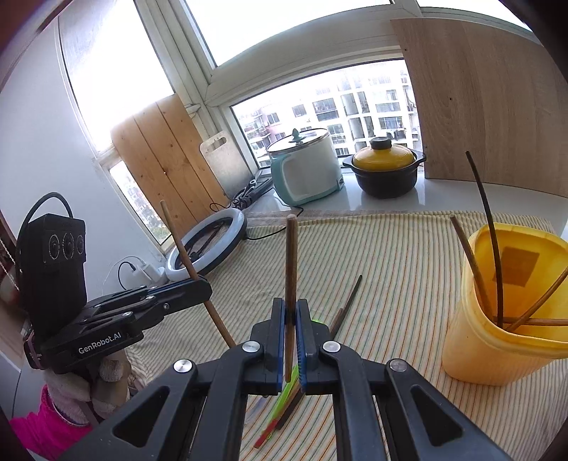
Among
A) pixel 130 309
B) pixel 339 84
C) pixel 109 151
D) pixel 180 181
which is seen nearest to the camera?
pixel 130 309

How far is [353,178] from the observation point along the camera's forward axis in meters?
0.57

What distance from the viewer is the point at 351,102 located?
51.0 centimetres

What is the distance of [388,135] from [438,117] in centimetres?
19.8

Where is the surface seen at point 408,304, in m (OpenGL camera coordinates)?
(0.165, -0.078, -0.254)

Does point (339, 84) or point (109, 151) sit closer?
point (109, 151)

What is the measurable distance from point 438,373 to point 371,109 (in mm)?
627

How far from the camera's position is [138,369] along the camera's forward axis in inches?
12.10

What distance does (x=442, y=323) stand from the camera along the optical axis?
0.21m

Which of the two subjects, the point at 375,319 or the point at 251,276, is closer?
the point at 375,319

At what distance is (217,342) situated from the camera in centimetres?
31.8

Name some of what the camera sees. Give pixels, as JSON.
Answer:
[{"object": "yellow plastic tub", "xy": [497, 340]}]

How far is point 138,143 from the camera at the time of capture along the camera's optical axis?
45.6 cm

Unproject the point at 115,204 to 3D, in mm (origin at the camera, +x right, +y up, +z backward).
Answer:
(-439, 108, -431)

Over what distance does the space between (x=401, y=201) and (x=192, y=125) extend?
0.65 metres

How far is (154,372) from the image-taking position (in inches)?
11.83

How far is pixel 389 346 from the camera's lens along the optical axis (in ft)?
0.73

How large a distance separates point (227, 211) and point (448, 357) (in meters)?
0.57
